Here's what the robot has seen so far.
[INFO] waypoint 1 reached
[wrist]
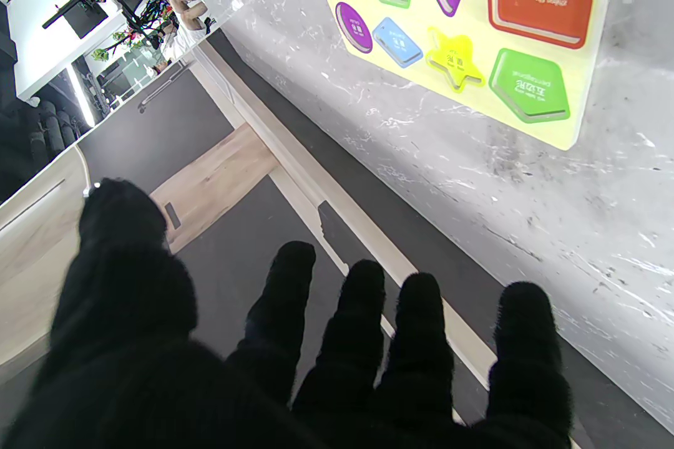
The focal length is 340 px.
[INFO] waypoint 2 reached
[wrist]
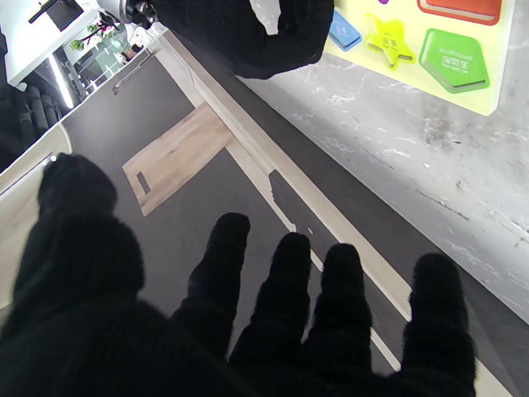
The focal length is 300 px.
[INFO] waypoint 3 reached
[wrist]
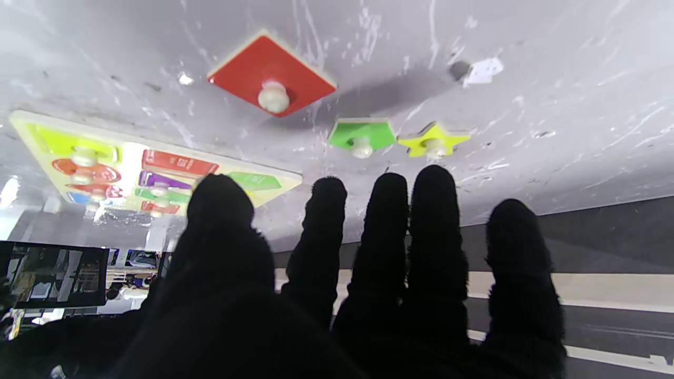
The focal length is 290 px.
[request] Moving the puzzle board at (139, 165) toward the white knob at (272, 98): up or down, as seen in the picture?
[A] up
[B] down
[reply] [A]
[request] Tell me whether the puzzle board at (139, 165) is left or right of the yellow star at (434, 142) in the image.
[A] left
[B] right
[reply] [A]
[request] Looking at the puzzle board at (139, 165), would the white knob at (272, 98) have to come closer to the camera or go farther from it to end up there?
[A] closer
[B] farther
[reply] [B]
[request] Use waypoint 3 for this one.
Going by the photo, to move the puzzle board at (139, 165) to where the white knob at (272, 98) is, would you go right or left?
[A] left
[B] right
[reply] [B]
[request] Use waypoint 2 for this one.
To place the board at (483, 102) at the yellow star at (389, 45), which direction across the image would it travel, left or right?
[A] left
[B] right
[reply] [A]
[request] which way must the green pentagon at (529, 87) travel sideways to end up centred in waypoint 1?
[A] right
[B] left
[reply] [B]
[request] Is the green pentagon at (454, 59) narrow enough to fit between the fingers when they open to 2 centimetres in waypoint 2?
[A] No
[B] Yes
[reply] [A]
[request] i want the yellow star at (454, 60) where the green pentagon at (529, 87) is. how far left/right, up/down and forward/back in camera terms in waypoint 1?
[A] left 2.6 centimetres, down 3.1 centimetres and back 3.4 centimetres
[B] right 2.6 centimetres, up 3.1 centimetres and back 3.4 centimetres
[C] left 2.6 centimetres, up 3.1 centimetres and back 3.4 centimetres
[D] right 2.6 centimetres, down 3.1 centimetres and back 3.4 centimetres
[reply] [D]
